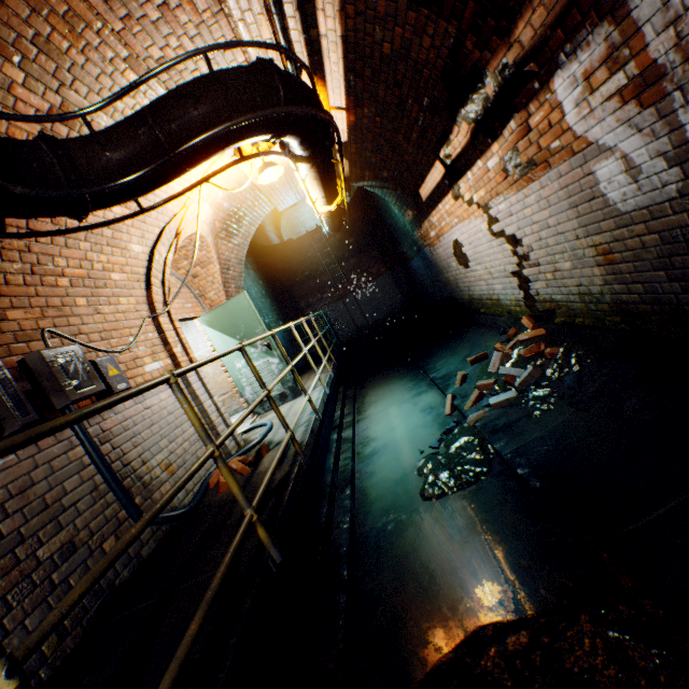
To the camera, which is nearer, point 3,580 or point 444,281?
point 3,580

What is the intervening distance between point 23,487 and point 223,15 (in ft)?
13.0

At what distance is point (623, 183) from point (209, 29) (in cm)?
355

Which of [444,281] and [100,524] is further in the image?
[444,281]

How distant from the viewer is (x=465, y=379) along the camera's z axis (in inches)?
211

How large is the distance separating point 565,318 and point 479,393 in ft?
4.39

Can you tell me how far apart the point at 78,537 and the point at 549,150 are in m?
4.73

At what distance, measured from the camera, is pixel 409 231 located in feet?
29.5

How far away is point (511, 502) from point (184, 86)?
401 cm

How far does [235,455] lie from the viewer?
4.36 metres

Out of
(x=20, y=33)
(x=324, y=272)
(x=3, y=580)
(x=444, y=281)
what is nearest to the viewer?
(x=3, y=580)

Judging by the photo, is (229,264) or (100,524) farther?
(229,264)

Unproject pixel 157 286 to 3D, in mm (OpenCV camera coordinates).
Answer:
(-2484, -766, 4582)

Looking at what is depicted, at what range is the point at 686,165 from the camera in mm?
1948

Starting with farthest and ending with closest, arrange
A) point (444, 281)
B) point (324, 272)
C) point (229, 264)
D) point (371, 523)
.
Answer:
1. point (324, 272)
2. point (444, 281)
3. point (229, 264)
4. point (371, 523)

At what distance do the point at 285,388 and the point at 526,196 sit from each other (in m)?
4.62

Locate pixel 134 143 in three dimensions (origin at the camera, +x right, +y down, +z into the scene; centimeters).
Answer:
(-146, -139, 239)

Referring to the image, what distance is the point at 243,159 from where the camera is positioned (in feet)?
9.38

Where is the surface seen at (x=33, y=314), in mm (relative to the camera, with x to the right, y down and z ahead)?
(-2599, -248, 2883)

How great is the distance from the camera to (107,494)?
2859mm

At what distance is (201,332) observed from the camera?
636 cm

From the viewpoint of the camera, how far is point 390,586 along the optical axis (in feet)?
8.84

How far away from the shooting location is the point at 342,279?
12.8m
